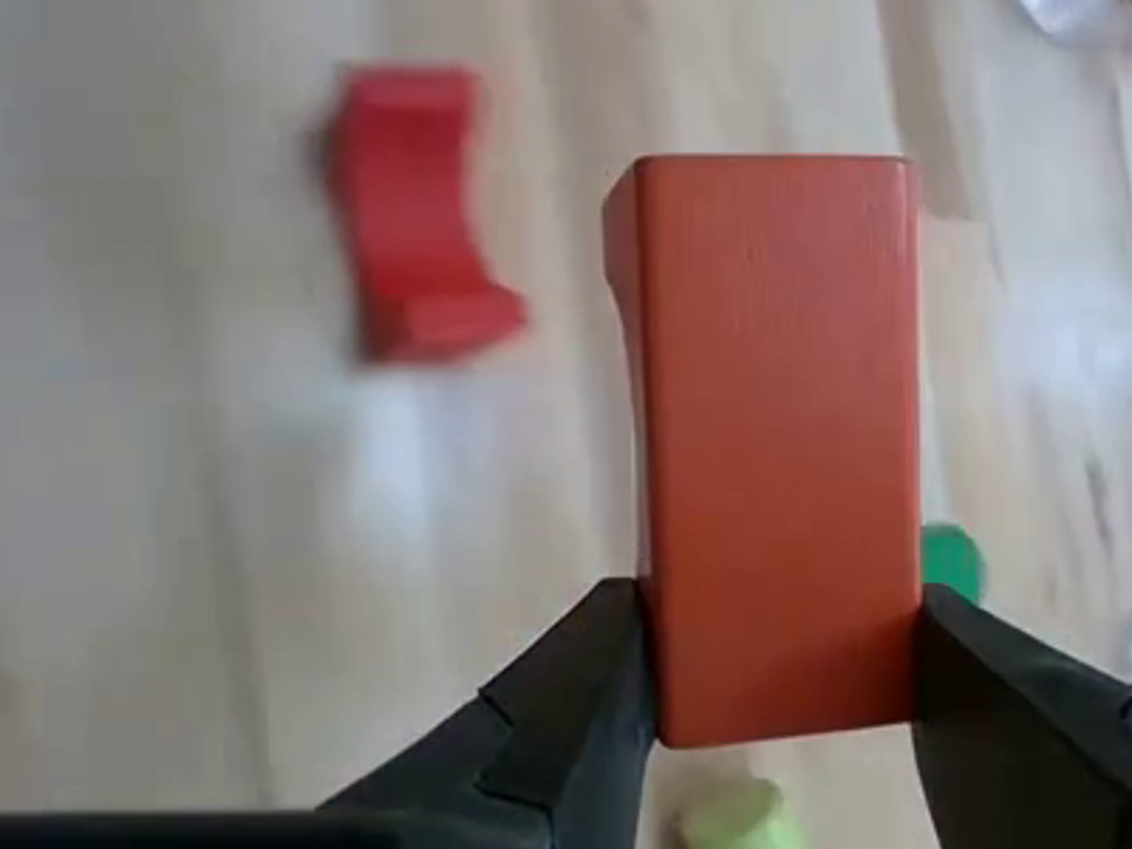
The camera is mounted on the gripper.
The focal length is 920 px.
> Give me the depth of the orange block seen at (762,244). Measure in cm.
Seen from the camera, the orange block seen at (762,244) lies at a depth of 9 cm.
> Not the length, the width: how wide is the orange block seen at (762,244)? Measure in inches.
The real-world width of the orange block seen at (762,244) is close to 1 in.
